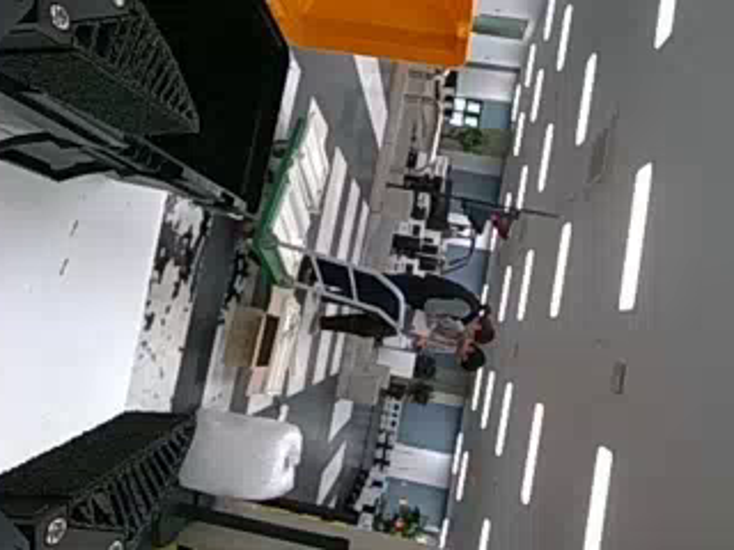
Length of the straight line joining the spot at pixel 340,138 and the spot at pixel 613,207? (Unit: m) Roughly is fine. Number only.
2.9

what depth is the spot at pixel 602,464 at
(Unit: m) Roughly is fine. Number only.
4.0

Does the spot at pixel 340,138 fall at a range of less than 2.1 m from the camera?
No

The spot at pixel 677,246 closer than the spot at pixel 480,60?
Yes

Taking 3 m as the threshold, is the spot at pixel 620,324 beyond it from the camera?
Yes

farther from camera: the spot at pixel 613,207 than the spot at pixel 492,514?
No

